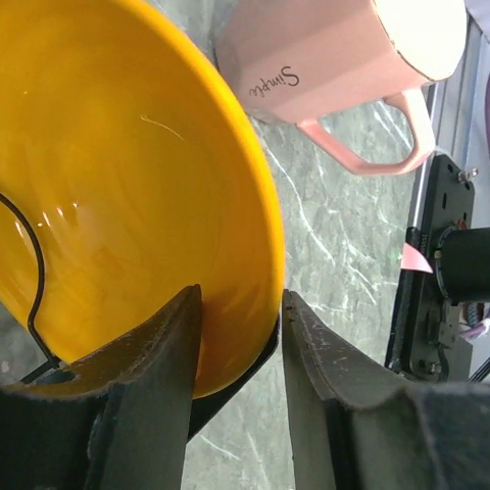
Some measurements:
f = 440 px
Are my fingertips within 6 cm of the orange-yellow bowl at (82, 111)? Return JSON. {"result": false}
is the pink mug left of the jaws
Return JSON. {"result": false}
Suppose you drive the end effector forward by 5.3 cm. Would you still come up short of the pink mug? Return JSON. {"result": true}
